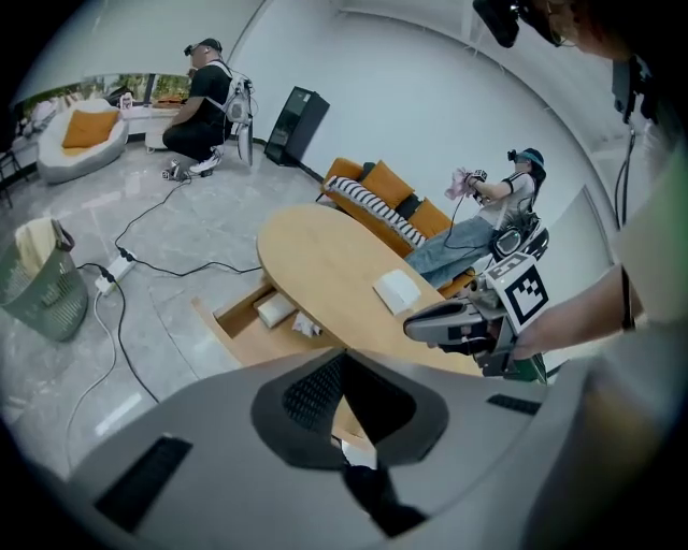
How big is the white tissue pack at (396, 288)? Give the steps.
True size ≈ 10.2 cm
Edge pixels: (385, 274), (410, 307)
Apparent size = √((410 − 385)² + (307 − 274)²) = 41 px
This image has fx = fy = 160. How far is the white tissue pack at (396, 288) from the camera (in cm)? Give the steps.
Distance from the camera = focal length × true size / apparent size = 160 × 10.2 / 41 = 39.8 cm
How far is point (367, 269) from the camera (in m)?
0.463
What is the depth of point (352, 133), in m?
1.706
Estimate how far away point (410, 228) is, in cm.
150.6
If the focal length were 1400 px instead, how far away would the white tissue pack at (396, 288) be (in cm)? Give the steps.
Distance from the camera = focal length × true size / apparent size = 1400 × 10.2 / 41 = 348.3 cm
